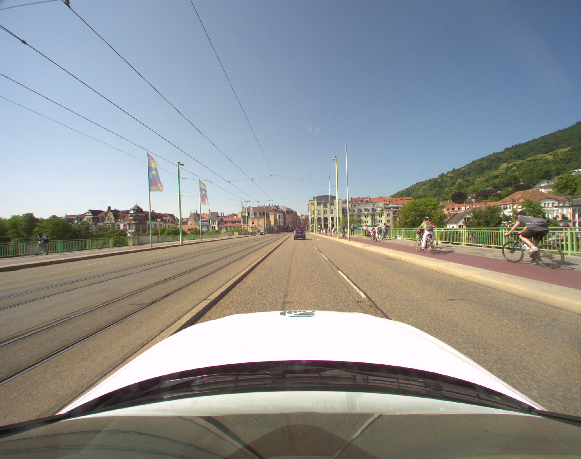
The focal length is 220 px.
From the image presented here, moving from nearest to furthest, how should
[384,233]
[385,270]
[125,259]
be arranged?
1. [385,270]
2. [125,259]
3. [384,233]

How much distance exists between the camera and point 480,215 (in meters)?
64.1

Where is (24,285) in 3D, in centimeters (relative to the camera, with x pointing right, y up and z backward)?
(-789, -167, -637)

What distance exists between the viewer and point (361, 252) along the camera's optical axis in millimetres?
13466

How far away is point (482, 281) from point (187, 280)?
8.06 metres

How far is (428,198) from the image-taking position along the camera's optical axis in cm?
6304

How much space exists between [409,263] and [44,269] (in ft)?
58.0

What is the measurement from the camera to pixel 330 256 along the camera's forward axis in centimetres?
1157

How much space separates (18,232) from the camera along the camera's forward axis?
74493mm

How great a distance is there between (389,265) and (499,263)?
3.31m

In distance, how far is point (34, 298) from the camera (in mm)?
5108

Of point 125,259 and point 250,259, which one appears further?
point 125,259

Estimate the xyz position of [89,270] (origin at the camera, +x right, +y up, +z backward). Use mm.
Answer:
(-9276, -1878, -9835)

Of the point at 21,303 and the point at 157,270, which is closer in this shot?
the point at 21,303

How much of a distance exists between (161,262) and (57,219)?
330 ft

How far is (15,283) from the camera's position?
296 inches

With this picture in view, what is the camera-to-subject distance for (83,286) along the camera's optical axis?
6199mm

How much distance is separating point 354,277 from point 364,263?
2968 millimetres

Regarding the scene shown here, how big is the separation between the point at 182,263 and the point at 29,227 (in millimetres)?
108272

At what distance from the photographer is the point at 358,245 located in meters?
17.1

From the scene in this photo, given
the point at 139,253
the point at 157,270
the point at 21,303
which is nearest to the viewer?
the point at 21,303

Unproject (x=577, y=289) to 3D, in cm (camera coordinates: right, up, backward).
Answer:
(560, -118, -430)

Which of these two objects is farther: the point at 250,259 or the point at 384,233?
the point at 384,233
